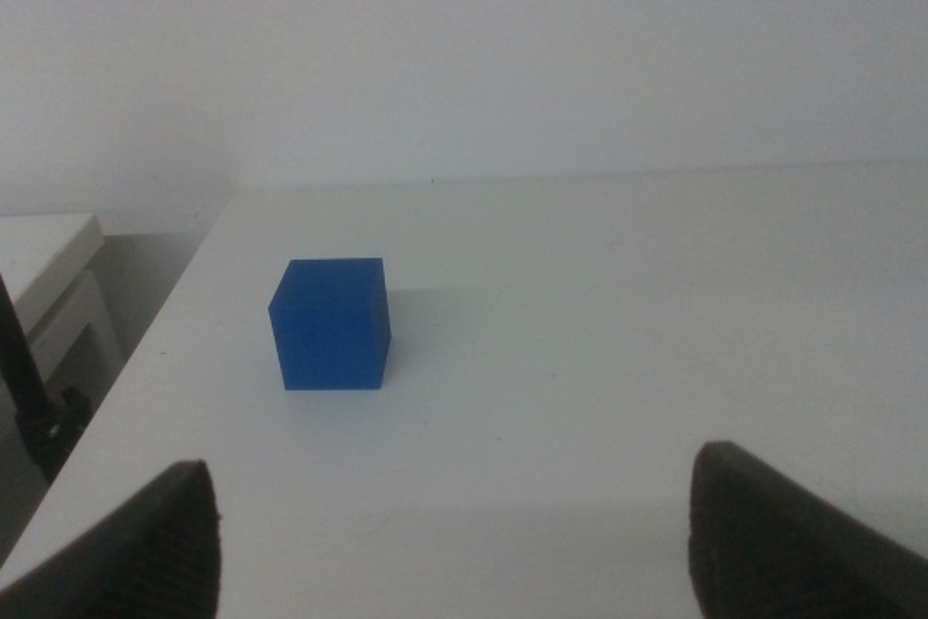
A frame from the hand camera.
Operator: how far the blue cube from gripper fingers
Report lengths in cm. No need to be exact. Number only.
Robot: 25
